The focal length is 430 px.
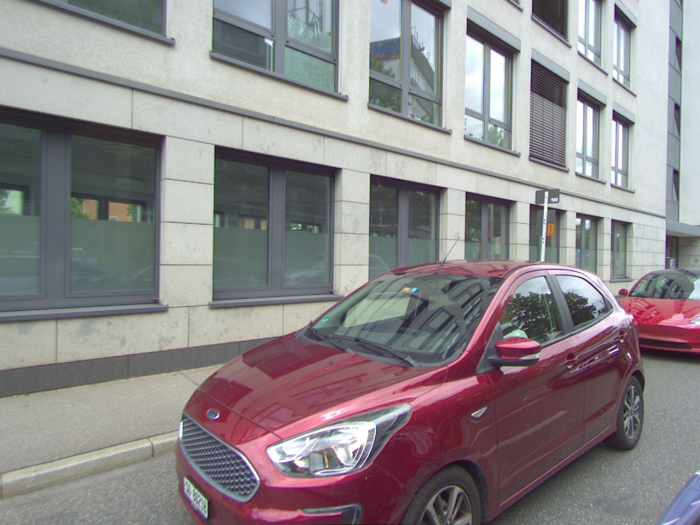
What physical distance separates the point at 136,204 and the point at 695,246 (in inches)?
1073

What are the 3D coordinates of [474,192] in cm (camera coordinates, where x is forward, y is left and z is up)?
(949, -275, 149)

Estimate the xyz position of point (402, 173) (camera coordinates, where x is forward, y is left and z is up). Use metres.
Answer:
(7.79, -0.95, 1.55)

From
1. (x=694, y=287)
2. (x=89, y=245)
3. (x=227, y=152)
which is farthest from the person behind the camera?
(x=694, y=287)

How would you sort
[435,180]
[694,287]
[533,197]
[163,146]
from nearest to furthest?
[163,146] < [435,180] < [694,287] < [533,197]

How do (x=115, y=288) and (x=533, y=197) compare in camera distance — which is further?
(x=533, y=197)

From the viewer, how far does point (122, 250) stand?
520 cm

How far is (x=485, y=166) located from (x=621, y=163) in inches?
384

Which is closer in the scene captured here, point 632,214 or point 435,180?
point 435,180

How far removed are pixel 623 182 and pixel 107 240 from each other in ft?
55.5

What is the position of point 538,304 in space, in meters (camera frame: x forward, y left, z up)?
(3.41, -1.50, -0.32)

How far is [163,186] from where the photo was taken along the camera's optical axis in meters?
5.36

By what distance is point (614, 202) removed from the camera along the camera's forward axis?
1415 cm

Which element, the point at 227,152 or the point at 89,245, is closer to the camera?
the point at 89,245

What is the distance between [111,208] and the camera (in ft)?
16.8

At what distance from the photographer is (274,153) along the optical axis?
618 centimetres

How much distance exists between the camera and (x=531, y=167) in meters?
10.7

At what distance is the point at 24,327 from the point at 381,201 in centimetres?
931

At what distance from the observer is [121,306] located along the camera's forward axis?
5017 millimetres

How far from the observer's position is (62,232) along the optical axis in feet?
15.9

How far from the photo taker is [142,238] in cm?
533

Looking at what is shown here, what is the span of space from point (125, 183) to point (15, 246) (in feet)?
4.16

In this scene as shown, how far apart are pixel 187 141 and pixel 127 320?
219 centimetres
